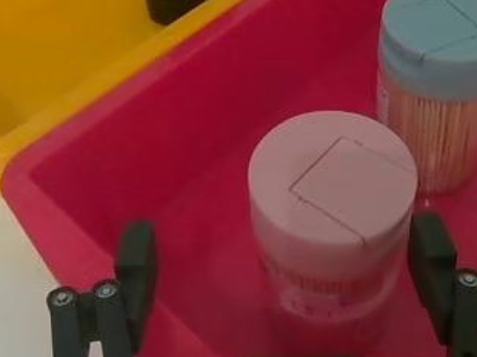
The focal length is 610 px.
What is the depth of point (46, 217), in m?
0.193
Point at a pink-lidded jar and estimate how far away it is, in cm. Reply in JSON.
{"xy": [331, 206], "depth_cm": 17.2}
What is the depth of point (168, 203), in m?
0.272
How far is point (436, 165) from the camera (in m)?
0.253
